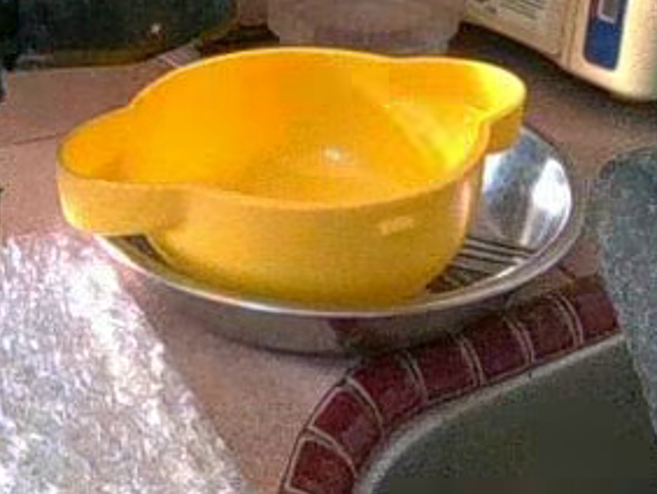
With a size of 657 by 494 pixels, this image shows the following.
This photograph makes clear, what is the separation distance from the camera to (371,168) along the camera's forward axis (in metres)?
0.322

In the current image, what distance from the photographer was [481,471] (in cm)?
29.3

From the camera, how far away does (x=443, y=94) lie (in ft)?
1.001

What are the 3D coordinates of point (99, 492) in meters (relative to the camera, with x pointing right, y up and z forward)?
(-0.049, -0.052, 0.203)

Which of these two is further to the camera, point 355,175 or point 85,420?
point 355,175

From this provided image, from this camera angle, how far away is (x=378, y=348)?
0.269m

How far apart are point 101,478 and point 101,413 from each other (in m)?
0.021

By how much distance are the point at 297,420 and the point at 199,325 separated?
46 millimetres

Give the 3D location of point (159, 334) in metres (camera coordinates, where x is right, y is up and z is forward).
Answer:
(-0.049, -0.025, 0.272)

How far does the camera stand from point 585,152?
0.384 meters

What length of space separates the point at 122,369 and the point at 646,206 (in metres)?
0.172

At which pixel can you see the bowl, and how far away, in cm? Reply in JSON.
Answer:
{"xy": [301, 166], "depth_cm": 32.4}

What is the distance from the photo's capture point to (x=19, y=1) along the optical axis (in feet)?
0.797

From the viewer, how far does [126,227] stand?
0.805 ft

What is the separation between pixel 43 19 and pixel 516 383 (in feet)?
0.570

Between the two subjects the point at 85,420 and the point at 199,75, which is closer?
the point at 85,420

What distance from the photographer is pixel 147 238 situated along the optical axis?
256mm

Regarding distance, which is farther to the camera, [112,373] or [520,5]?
[520,5]
